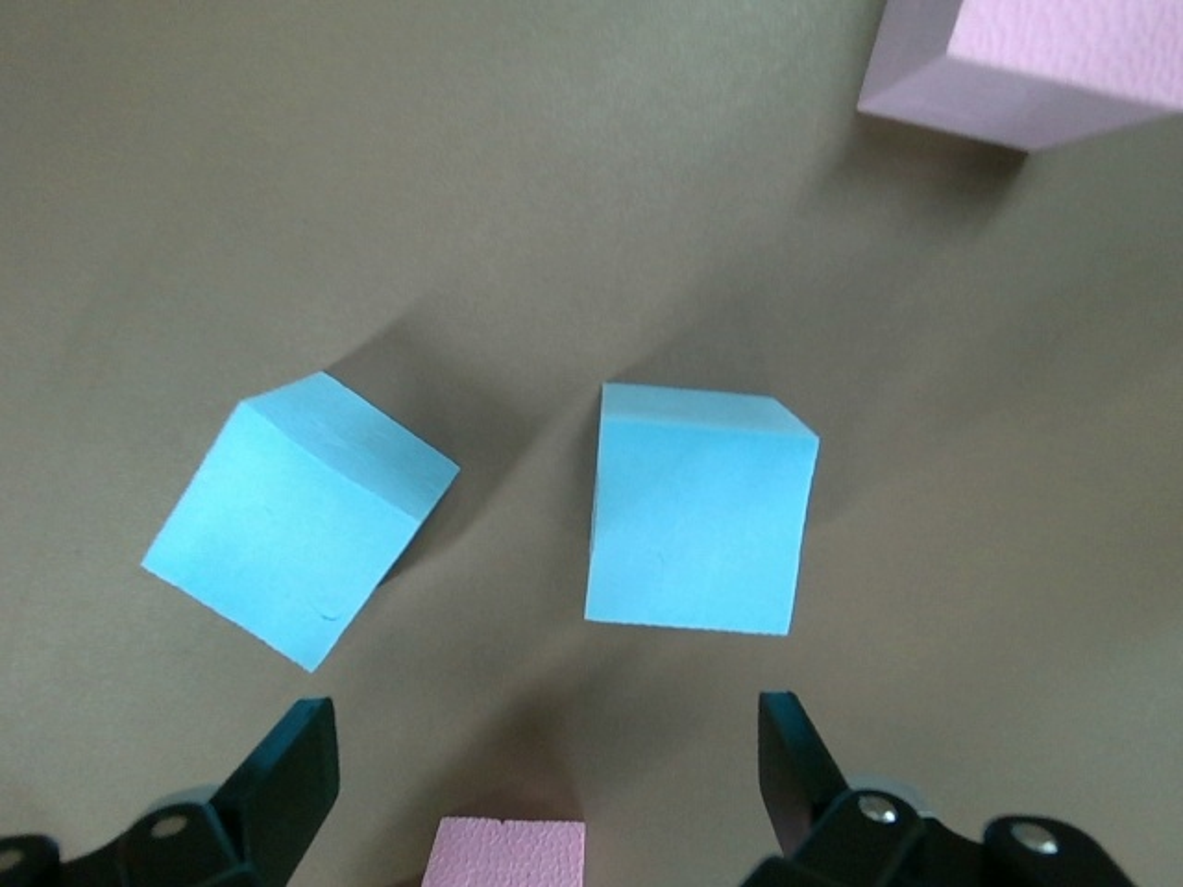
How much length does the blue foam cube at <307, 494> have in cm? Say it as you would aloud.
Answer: Eight centimetres
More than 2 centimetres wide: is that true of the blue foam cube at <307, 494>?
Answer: Yes
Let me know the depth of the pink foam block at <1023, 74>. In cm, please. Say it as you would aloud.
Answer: Seventeen centimetres
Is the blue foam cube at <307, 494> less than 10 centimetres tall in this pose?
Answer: Yes
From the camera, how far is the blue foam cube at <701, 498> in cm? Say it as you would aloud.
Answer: Twenty centimetres
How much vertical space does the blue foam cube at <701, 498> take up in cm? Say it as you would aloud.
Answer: Six centimetres
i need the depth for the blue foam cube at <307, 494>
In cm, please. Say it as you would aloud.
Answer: Twenty centimetres
